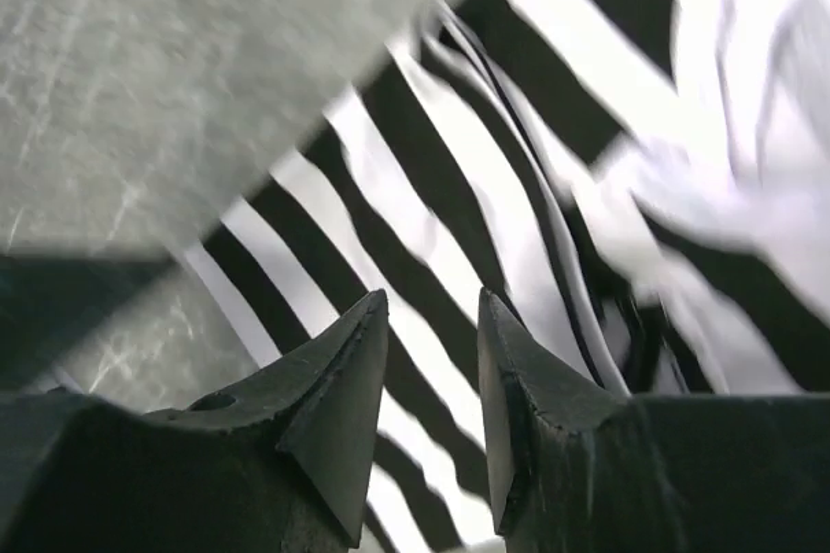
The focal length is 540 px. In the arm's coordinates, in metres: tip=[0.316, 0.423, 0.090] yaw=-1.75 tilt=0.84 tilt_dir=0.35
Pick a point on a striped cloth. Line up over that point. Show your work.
Striped cloth: at (626, 140)
Going straight down, the gripper lands at: (526, 258)
Gap right in the image ≈ 0.034 m
Gap up in the image ≈ 0.045 m
Image right, in the arm's axes = (cos(yaw), sin(yaw)) = (cos(-1.75), sin(-1.75)) = (-0.178, -0.984)
Image up, in the arm's axes = (-sin(yaw), cos(yaw)) = (0.984, -0.178)
Move = gap right × image right + gap up × image up = 0.034 × (-0.178, -0.984) + 0.045 × (0.984, -0.178) = (0.038, -0.041) m
Goal = tip + move = (0.316, 0.423) + (0.038, -0.041) = (0.354, 0.382) m
Distance to move = √(0.038² + (-0.041)²) = 0.056 m
Lined up to begin with (within 0.02 m)? 0.056 ≥ 0.02, so no
